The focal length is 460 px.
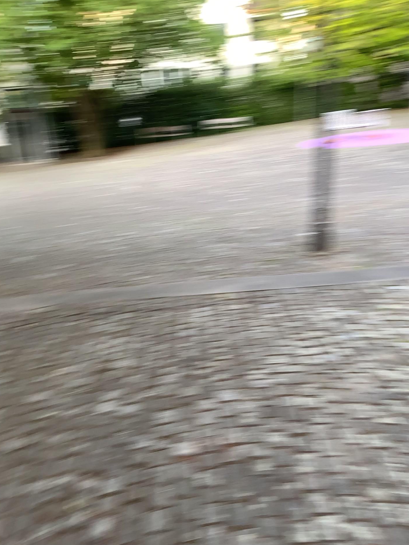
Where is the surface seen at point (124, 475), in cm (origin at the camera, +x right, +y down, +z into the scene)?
(-34, 87, 200)

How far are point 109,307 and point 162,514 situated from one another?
2.25 m

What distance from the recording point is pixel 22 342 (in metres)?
3.31

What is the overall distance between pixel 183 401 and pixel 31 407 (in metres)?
0.83

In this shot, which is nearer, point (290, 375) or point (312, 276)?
point (290, 375)

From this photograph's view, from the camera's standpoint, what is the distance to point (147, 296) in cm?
404

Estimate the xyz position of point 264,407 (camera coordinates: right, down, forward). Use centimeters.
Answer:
(31, 70, 239)

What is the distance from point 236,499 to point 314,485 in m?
0.32

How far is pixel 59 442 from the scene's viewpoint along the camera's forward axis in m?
2.24

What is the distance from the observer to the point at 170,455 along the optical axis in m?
2.10

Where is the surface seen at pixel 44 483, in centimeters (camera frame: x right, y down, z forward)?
(-68, 90, 199)

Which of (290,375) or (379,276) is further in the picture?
(379,276)

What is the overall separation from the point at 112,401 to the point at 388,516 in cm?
146

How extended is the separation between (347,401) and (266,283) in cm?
187

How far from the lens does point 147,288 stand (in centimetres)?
428

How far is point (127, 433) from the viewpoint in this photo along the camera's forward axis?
2.27m

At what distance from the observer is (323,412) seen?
2.31m

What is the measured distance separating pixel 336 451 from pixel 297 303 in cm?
169

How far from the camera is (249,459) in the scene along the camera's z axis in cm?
203

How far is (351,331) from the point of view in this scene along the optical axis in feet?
10.1
